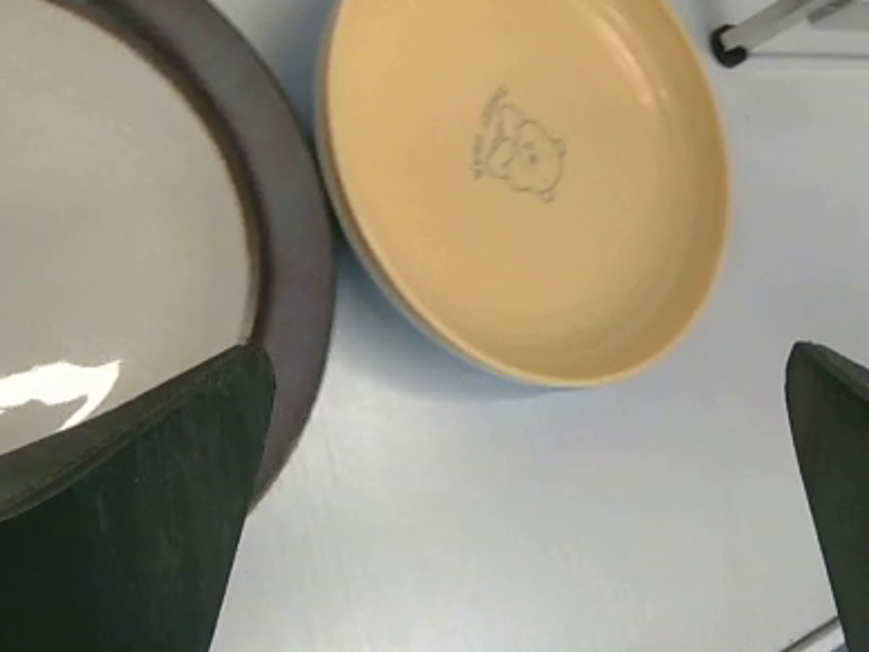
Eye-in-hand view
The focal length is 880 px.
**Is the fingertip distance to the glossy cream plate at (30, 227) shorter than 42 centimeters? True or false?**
True.

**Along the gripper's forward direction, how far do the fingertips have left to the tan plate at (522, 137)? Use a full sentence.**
To be level with the tan plate at (522, 137), the gripper must still advance 19.2 centimeters.

